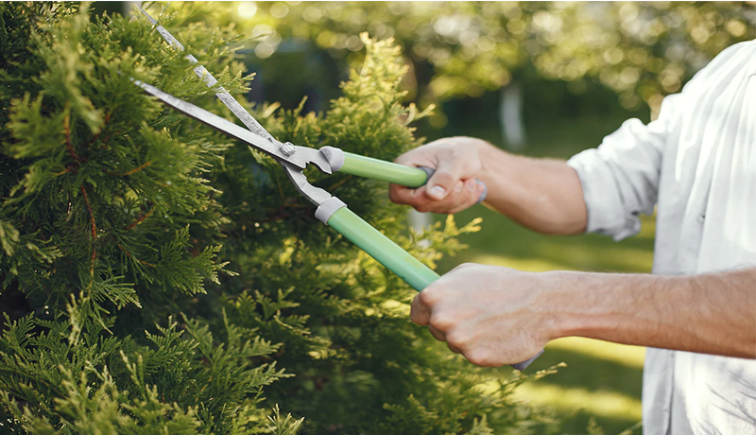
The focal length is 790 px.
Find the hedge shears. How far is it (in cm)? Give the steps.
Pixel: (324, 164)
Edge pixels: (140, 8), (540, 354)
Apparent span = sqrt((540 - 140)**2 + (354 - 8)**2) = 529 px
Real span ~ 50.0 cm
Depth = focal length * real span / apparent span = 790 * 50.0 / 529 = 74.7 cm
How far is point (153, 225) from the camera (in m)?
0.732
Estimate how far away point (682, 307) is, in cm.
67.3
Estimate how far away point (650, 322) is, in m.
0.677
